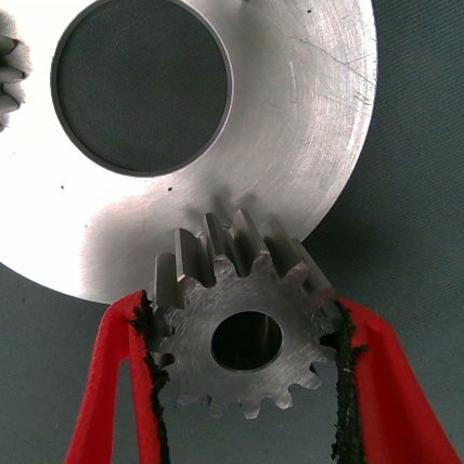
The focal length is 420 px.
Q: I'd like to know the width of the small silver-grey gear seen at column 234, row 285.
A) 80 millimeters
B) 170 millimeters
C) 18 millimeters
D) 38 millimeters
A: D
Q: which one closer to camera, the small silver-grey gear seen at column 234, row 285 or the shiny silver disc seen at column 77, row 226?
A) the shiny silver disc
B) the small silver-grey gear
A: B
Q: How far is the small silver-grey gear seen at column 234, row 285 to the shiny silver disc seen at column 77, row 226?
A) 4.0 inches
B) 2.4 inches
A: B
